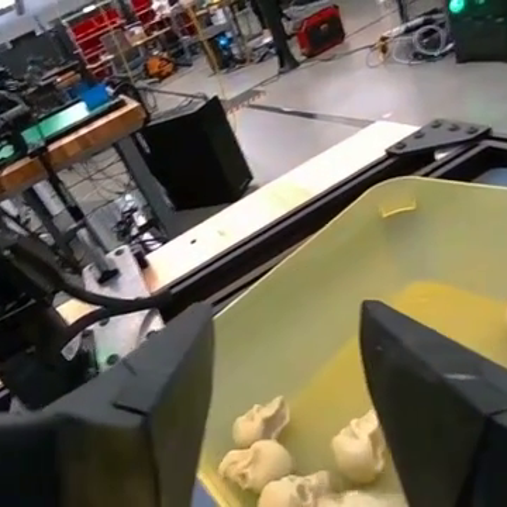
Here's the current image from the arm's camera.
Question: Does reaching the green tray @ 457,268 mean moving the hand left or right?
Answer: Easy: right.

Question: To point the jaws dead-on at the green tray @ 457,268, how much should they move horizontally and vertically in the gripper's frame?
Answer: Move the gripper 11.2 centimetres right and 4.5 centimetres down.

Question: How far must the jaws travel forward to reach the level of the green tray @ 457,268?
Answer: 14.6 centimetres along the approach axis.

